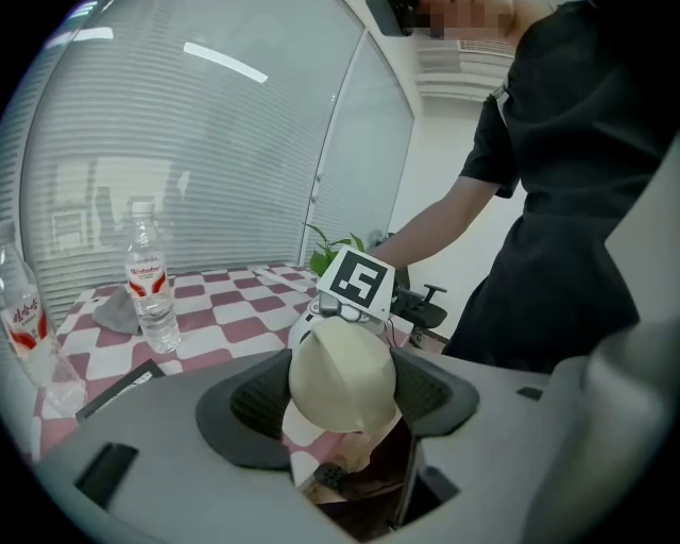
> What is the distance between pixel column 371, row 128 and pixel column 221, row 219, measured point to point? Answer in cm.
roughly 108.5 cm
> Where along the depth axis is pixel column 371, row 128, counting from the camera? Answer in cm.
It's roughly 86.9 cm from the lens.
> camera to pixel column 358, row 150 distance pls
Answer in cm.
It's about 86.6 cm away.
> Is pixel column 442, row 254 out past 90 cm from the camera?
Yes
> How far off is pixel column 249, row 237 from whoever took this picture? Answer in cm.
That's 58.2 cm.
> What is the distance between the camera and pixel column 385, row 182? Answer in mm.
Roughly 1273 mm from the viewpoint.
